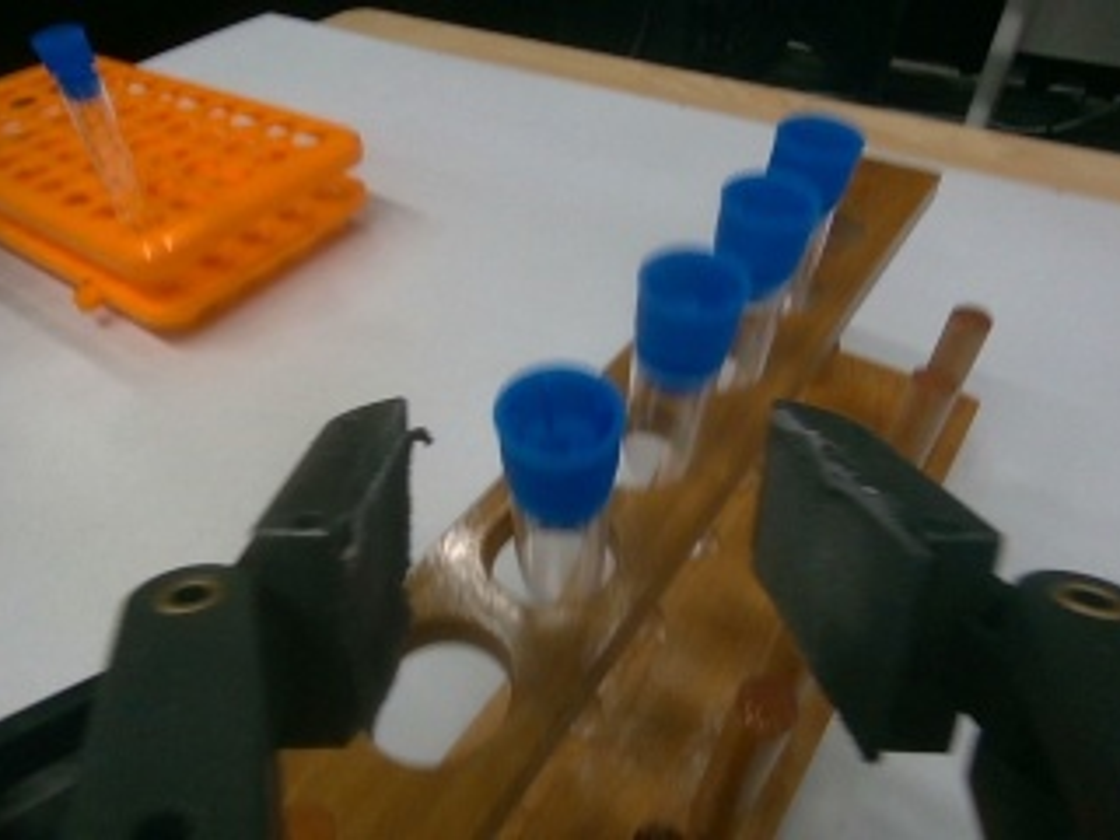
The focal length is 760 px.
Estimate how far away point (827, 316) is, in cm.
16.7
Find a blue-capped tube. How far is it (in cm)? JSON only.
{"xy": [61, 43], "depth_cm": 24.5}
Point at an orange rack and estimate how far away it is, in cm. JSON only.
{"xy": [250, 187], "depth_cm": 31.3}
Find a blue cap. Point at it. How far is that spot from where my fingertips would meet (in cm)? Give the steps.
Where the fingertips would meet: at (569, 463), depth ≈ 11.2 cm
Blue cap: at (558, 407), depth ≈ 8.7 cm
Ahead = object depth − fingertip depth = 8.7 − 11.2 = -2.5 cm
Right of the fingertips ≈ -0.3 cm
Down from the fingertips ≈ -0.8 cm
Distance = √(ahead² + right² + down²) = √((-2.5)² + (-0.3)² + (-0.8)²) = 2.6 cm
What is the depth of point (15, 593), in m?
0.235
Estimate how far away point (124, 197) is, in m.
0.286
